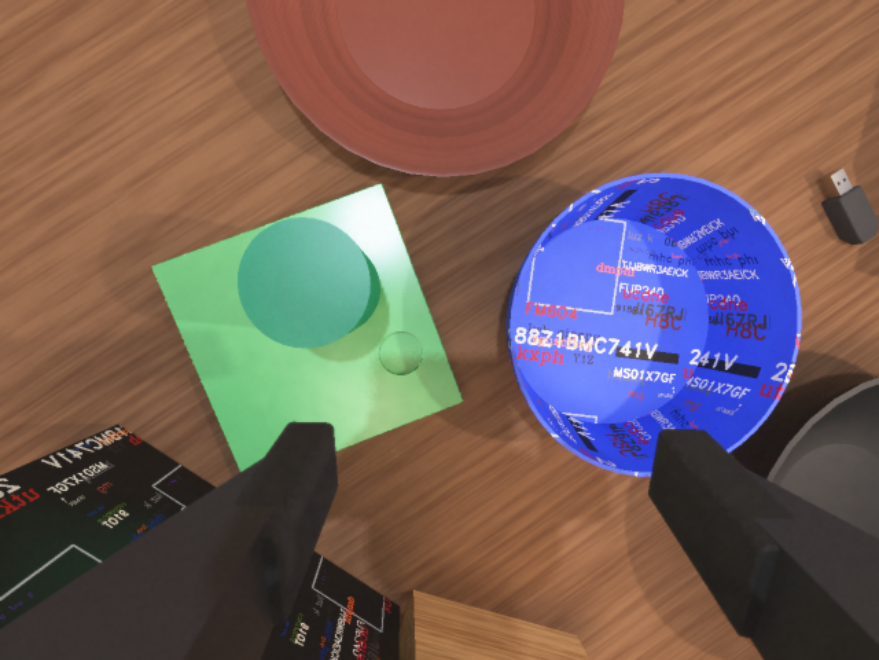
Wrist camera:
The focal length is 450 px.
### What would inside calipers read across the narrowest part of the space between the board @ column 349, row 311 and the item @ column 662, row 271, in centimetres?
3

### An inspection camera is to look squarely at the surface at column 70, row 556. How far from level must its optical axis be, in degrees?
0

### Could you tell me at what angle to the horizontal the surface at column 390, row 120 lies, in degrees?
27

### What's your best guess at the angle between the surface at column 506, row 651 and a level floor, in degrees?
90

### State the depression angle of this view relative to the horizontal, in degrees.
84

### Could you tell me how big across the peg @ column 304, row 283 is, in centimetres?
4

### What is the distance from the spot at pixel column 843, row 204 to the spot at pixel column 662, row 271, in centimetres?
10

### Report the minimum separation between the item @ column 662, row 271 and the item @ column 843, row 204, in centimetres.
8

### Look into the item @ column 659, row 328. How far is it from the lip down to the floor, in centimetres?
4

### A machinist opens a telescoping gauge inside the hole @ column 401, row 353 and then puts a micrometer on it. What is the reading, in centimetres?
2

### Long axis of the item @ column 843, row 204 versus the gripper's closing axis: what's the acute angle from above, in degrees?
57

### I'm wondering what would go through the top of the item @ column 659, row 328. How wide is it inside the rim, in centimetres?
12

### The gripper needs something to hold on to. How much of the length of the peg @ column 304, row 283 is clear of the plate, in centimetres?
6

